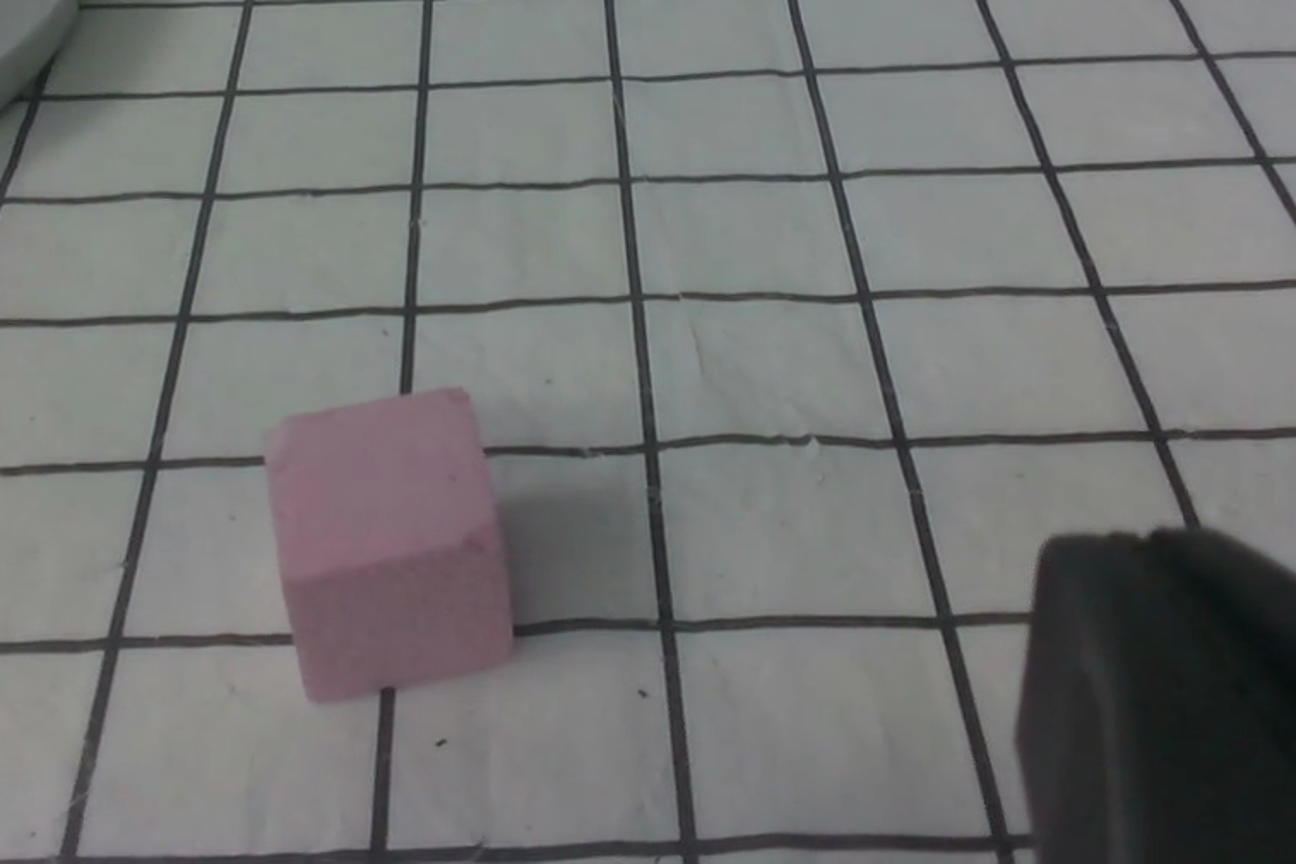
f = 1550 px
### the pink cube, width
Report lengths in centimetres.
3.4

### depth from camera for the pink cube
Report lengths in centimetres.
23.6

